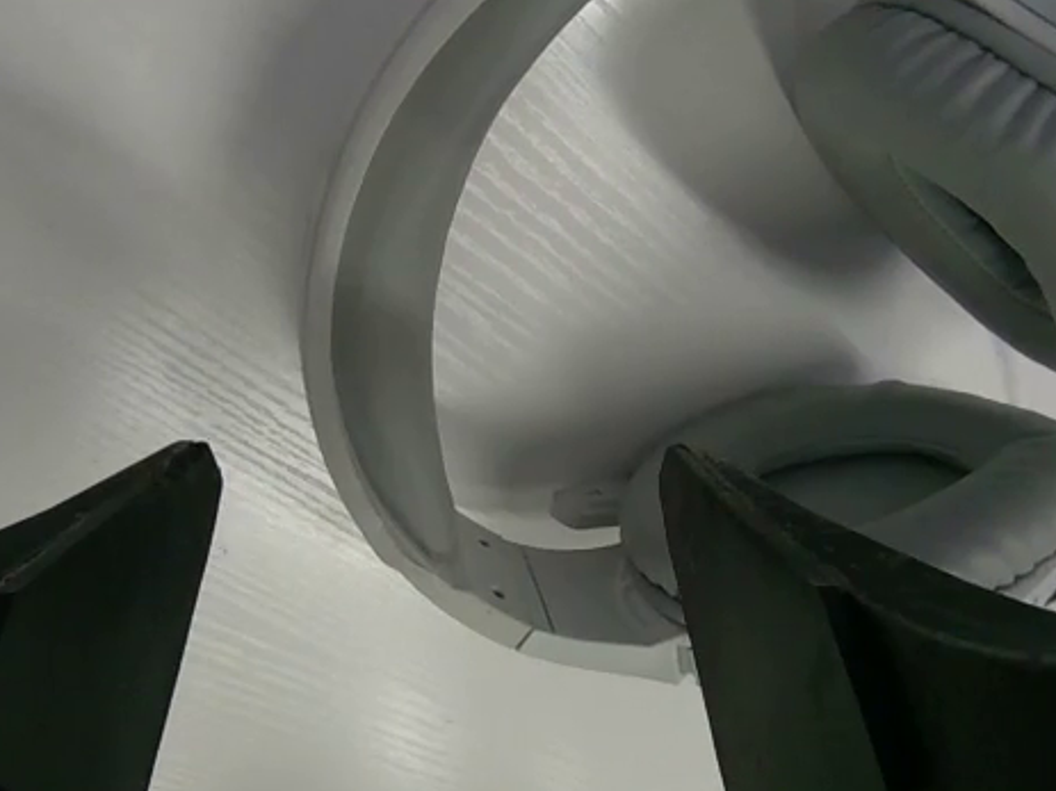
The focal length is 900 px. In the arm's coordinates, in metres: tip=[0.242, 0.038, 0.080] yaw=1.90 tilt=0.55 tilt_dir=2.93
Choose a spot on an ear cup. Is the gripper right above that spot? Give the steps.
Ear cup: at (1027, 188)
Spot straight below the gripper: (380, 358)
Offset right in the image: about 0.109 m
Offset up in the image: about 0.039 m
Image right, in the arm's axes = (cos(yaw), sin(yaw)) = (cos(1.90), sin(1.90)) = (-0.323, 0.946)
Image up, in the arm's axes = (-sin(yaw), cos(yaw)) = (-0.946, -0.323)
Move = offset right * image right + offset up * image up = 0.109 * (-0.323, 0.946) + 0.039 * (-0.946, -0.323) = (-0.072, 0.091) m
Target = tip + move = (0.242, 0.038) + (-0.072, 0.091) = (0.170, 0.129) m
Length of the move = sqrt((-0.072)^2 + 0.091^2) = 0.116 m
Lined up (within 0.02 m)? 0.116 >= 0.02, so no
